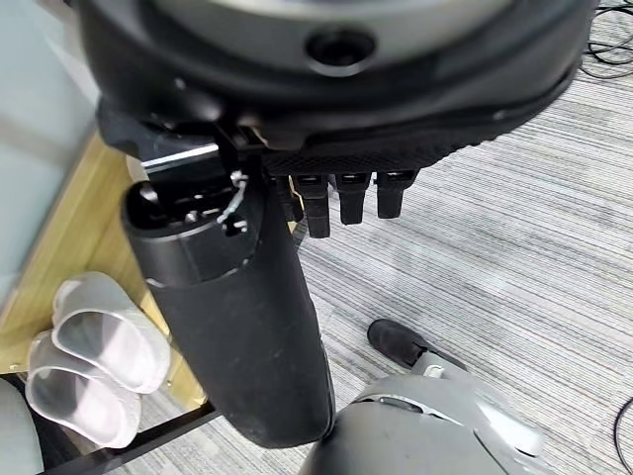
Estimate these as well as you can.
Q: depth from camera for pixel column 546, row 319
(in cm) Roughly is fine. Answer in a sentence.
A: The distance between the camera and pixel column 546, row 319 comes out to 53 cm.
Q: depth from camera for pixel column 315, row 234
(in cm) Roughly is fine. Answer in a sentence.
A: The distance between the camera and pixel column 315, row 234 comes out to 17 cm.
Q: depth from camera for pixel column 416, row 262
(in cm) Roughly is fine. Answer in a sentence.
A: The distance between the camera and pixel column 416, row 262 comes out to 61 cm.
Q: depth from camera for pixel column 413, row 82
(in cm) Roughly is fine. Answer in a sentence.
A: The distance between the camera and pixel column 413, row 82 comes out to 4 cm.
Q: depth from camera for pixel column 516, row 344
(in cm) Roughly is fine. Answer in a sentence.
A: The distance between the camera and pixel column 516, row 344 comes out to 54 cm.
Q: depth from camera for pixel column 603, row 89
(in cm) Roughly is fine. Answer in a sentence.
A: The distance between the camera and pixel column 603, row 89 comes out to 56 cm.
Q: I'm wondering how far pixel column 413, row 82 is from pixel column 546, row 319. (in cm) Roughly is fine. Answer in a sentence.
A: The vector from pixel column 546, row 319 to pixel column 413, row 82 has a length of 65 cm.
